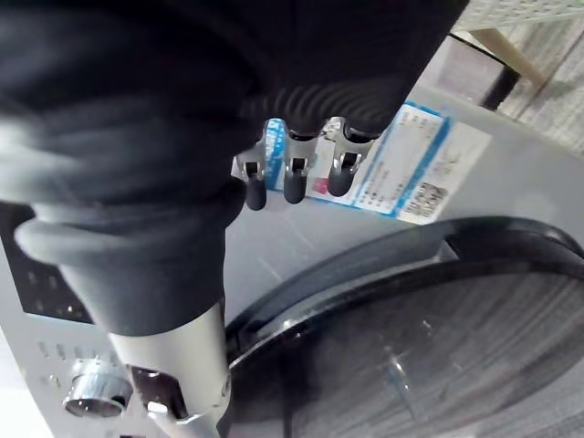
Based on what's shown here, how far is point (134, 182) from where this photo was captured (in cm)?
4.5

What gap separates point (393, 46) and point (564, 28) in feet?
2.702

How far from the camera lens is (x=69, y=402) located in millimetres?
219

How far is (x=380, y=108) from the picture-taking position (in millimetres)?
74

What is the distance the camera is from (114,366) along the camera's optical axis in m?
0.224

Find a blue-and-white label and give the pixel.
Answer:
[401, 179]

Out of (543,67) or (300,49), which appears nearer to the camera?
(300,49)

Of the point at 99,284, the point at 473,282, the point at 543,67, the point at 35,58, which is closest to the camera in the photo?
the point at 35,58

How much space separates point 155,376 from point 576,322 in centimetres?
38.2

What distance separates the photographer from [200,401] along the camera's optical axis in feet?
0.246

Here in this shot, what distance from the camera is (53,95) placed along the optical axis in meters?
0.036

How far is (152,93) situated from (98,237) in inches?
1.09

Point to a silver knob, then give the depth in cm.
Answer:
(91,398), 22.0 cm

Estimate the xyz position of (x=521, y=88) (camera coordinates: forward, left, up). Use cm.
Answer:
(61.3, -53.7, 32.2)

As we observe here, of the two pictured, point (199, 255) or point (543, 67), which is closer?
point (199, 255)

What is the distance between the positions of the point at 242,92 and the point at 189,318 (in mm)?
50

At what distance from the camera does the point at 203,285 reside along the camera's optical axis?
6.4cm

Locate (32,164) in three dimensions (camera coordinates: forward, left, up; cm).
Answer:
(4.2, 3.8, 1.0)

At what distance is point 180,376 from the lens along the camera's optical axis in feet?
0.226
